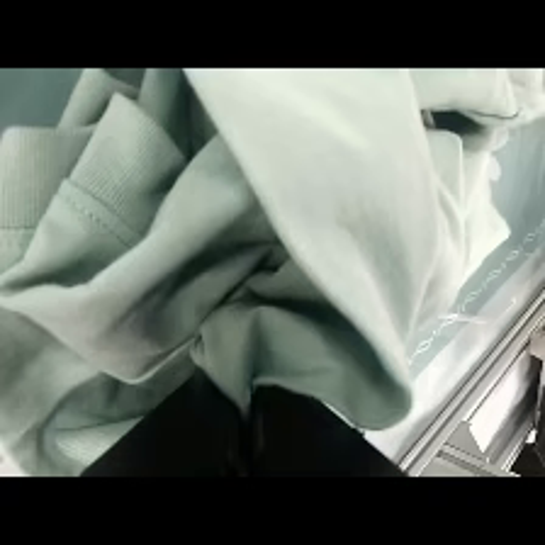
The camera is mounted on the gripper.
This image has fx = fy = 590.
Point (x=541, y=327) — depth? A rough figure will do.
0.52 m.

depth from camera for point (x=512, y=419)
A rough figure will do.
0.54 m.

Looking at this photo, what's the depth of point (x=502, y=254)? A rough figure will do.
0.42 m.

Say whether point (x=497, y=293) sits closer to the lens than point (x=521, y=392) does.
Yes.

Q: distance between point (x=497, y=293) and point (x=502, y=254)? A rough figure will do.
0.03 m.

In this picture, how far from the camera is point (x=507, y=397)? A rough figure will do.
0.51 m.

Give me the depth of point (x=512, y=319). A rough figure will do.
0.48 m.

